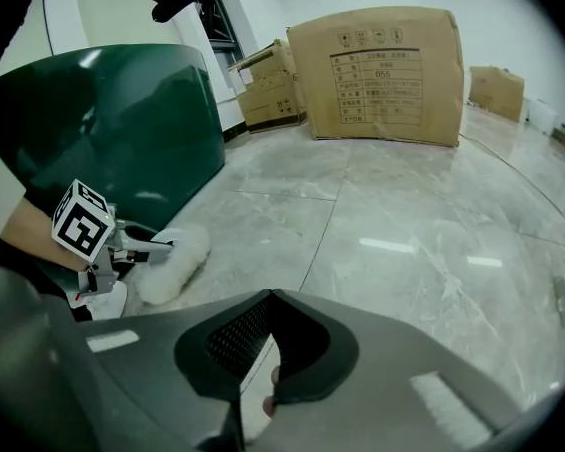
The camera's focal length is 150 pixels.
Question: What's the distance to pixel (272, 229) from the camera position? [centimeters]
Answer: ~28.9 centimeters

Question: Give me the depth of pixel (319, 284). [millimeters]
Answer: ~196 millimeters

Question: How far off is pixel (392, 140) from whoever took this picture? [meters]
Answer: ~0.427 meters

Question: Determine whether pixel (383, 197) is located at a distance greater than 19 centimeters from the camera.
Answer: Yes

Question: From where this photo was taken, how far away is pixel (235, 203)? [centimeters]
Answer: ~38.7 centimeters

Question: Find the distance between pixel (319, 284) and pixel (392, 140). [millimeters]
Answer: ~557 millimeters

